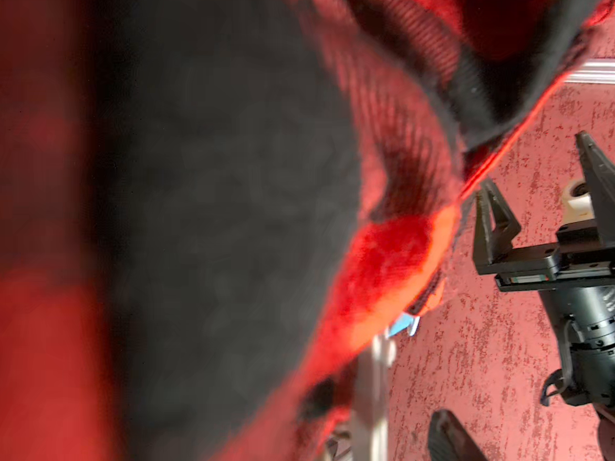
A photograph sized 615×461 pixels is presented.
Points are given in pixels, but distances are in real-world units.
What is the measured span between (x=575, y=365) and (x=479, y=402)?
14.51 inches

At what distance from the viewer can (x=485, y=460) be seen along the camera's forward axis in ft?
0.224

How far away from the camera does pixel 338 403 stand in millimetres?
83

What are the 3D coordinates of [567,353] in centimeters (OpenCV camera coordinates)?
(21.3, 9.4, 26.8)

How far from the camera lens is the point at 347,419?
0.084m

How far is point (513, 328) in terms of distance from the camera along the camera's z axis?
23.67 inches

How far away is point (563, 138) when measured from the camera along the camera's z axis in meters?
0.666

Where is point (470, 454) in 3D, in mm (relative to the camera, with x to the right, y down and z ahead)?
(34, 43, 69)

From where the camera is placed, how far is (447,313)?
0.652 metres

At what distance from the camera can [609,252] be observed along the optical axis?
23.5cm

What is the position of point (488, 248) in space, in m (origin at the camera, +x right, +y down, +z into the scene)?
(0.161, 0.015, 0.297)

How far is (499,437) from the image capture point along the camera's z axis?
1.849ft

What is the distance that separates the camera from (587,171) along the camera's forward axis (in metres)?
0.229

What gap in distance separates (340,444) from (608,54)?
35.59 inches

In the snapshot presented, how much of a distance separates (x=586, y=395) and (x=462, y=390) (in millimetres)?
359
